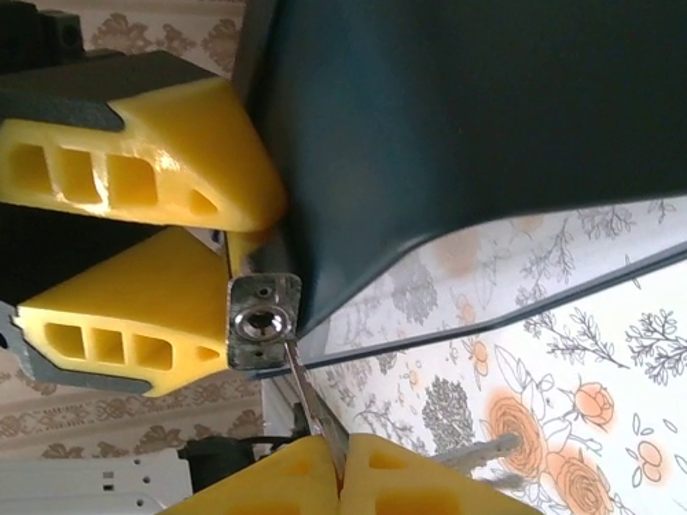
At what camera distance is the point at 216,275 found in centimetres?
14.7

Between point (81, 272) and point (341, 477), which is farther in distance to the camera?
point (81, 272)

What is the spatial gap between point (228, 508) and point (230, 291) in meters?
0.047

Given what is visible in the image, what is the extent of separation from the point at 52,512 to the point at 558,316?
36.9 cm

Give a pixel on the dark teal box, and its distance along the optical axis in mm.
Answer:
[506, 95], 73 mm

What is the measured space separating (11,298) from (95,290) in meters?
0.021

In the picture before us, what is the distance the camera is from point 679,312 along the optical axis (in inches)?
6.71

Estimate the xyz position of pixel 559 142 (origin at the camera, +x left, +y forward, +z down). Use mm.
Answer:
(-29, 72, -15)

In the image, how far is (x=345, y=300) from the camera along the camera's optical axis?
10.0 centimetres

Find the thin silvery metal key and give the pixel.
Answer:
(307,390)

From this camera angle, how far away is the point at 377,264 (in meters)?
0.086

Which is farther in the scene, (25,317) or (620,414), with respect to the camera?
(620,414)

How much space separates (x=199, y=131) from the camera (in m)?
0.112

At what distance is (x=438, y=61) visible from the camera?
0.244ft

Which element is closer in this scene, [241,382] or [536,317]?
[536,317]

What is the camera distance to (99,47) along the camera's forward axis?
0.660 metres

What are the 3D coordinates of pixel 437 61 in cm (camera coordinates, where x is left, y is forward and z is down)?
(-1.3, 7.4, -2.7)

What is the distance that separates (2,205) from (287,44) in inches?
3.53

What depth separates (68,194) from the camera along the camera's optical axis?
0.375 feet

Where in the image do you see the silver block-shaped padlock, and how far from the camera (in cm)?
(275, 349), 11.7 cm
